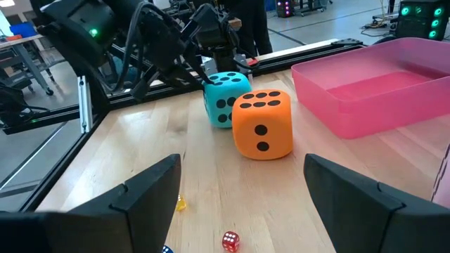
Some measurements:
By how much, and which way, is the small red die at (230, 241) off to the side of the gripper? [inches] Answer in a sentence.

Measured sideways from the fingers, the position of the small red die at (230, 241) is 0.2 in to the left.

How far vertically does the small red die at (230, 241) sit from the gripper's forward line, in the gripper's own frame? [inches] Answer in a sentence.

Seen from the wrist camera, the small red die at (230, 241) sits off the gripper axis vertically, at 5.1 in down.

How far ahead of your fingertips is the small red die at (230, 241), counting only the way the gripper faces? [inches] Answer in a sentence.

The forward offset of the small red die at (230, 241) from the gripper's fingertips along the tool axis is 2.9 in.

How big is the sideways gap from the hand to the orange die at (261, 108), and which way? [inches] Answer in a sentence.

The side offset from the fingertips to the orange die at (261, 108) works out to 1.5 in to the right.

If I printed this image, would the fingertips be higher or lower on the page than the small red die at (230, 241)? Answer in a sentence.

In the image, the fingertips appear higher than the small red die at (230, 241).

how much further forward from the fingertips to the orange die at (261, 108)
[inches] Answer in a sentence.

Looking down the gripper's axis, the fingertips are behind the orange die at (261, 108) by 7.6 in.

